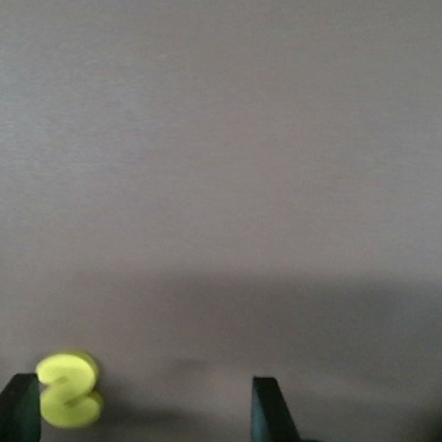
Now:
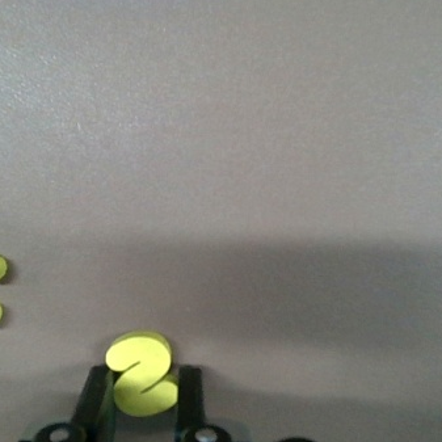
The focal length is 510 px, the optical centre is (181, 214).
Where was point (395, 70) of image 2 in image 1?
[313, 124]
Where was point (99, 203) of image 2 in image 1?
[51, 232]
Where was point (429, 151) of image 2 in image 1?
[343, 195]
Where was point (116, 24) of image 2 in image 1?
[72, 77]
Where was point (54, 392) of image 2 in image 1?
hidden
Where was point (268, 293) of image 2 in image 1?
[199, 316]
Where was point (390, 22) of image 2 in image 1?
[309, 83]
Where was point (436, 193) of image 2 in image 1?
[348, 232]
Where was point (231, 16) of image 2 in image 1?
[172, 73]
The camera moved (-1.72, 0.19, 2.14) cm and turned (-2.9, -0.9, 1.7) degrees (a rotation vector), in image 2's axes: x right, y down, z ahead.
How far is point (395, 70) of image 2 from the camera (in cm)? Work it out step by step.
In image 1: (313, 124)
Lens distortion: small
With the camera's turn undone = (313, 124) rotated by (2.9, 0.9, -1.7) degrees = (320, 93)
Disparity in x = 320 - 395 = -75 px
Pixels from centre = 320 - 181 = 139 px
Depth = (focal length * move right - pixels from centre * move ahead) / disparity = (510 * (-1.72) - 139 * 2.14) / (-75) = (-877.2 - 297.46) / (-75) = -1174.66 / (-75) = 15.7 cm
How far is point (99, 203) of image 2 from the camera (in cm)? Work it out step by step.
In image 1: (51, 232)
Lens distortion: small
With the camera's turn undone = (51, 232) rotated by (2.9, 0.9, -1.7) degrees = (60, 210)
Disparity in x = 60 - 99 = -39 px
Pixels from centre = 60 - 181 = -121 px
Depth = (focal length * move right - pixels from centre * move ahead) / disparity = (510 * (-1.72) - (-121) * 2.14) / (-39) = (-877.2 - (-258.94)) / (-39) = -618.26 / (-39) = 15.9 cm
